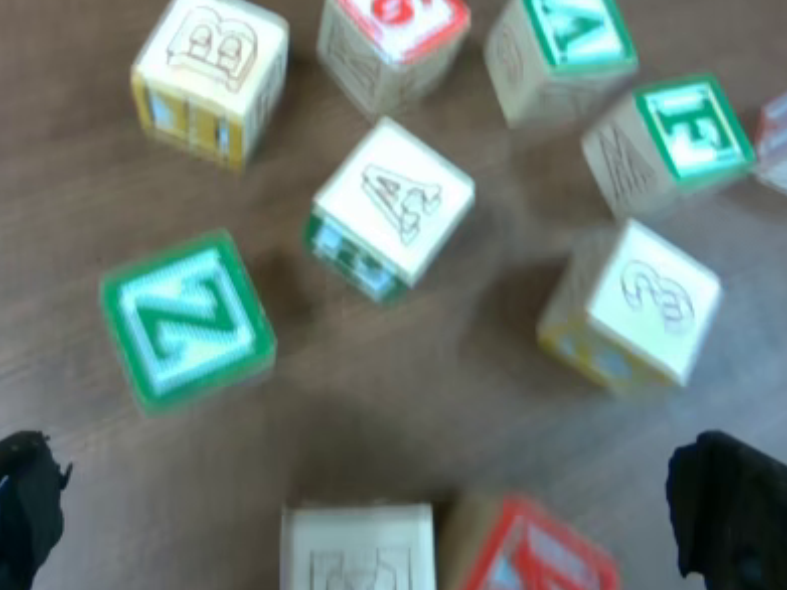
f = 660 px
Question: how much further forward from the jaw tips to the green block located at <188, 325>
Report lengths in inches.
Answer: The green block located at <188, 325>: 1.8 in.

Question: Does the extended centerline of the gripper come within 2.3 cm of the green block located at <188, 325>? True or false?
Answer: false

